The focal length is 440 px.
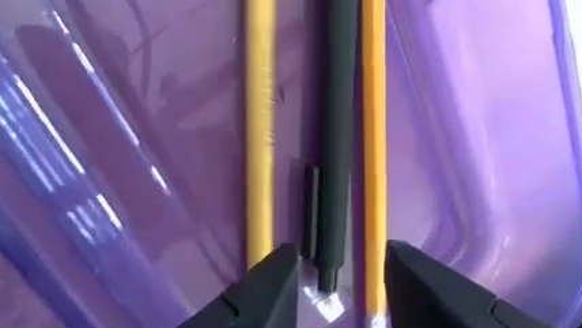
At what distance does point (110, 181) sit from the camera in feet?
0.365

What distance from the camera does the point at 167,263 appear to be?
4.78 inches

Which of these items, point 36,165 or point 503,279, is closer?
point 36,165

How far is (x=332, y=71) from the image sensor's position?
0.432 ft

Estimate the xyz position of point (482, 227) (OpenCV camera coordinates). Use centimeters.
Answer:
(8.2, 2.8, 18.8)

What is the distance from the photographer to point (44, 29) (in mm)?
101

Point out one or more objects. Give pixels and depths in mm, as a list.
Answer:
- black pen (333,97): 133 mm
- yellow pencil (260,97): 125 mm
- orange pencil (373,97): 142 mm

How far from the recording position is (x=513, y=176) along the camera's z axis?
0.194 m

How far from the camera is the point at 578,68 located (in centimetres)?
20.5

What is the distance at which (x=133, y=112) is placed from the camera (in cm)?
11.4

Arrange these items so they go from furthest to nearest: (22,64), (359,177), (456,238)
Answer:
(456,238)
(359,177)
(22,64)

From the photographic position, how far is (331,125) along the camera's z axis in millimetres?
134

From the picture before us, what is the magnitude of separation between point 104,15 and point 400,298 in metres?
0.095

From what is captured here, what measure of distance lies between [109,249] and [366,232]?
3.25 inches

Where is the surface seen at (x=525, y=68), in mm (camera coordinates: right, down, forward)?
(98, -40, 187)

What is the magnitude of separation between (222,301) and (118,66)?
6.9 cm

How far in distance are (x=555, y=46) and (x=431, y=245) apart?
0.342ft

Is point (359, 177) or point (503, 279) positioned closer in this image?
point (359, 177)
